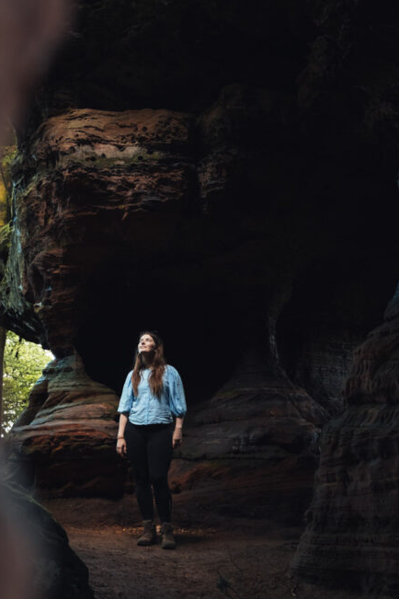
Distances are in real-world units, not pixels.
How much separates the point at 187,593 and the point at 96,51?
8.09 metres

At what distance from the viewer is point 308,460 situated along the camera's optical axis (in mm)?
9098

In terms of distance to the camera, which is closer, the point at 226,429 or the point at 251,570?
the point at 251,570

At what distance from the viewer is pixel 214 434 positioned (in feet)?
32.0

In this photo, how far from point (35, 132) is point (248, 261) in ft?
14.0

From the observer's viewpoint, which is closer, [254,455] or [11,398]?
[254,455]

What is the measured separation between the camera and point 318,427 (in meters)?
10.1

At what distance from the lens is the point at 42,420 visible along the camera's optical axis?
990 centimetres

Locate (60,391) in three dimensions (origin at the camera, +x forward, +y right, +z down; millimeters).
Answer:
(10490, -2444, 1612)

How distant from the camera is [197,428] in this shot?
404 inches

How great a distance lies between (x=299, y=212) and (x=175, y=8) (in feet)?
11.8

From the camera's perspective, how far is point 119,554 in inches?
232

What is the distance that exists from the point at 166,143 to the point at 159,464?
536 cm

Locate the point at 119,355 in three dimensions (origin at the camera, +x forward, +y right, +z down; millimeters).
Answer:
(12336, -1646, 1149)

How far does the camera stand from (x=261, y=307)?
37.1 ft

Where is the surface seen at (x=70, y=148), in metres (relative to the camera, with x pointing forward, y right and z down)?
(9.51, -2.00, -2.32)

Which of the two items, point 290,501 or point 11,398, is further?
point 11,398

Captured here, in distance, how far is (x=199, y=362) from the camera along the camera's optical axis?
12.1 meters

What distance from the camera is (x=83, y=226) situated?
9.74 meters

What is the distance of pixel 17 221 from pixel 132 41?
12.4 ft

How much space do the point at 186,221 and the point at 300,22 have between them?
3252mm

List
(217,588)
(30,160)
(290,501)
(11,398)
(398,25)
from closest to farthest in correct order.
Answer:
(217,588)
(398,25)
(290,501)
(30,160)
(11,398)

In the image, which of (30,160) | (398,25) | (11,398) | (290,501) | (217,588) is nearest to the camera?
(217,588)
